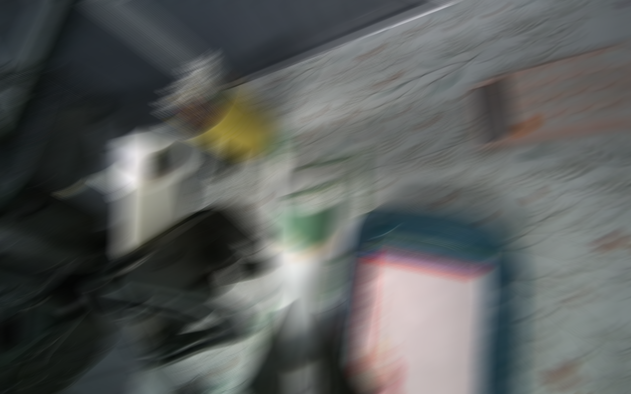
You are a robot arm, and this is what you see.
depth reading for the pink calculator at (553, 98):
246 millimeters
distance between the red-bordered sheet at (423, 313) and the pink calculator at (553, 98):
270 millimeters
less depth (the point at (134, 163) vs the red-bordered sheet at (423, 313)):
the point at (134, 163)
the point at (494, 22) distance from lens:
312 millimeters
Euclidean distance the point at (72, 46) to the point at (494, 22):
782 millimeters
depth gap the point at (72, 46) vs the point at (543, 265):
238 millimeters
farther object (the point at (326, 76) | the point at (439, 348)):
the point at (326, 76)
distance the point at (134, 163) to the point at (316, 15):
491 millimeters
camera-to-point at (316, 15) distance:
468 millimeters
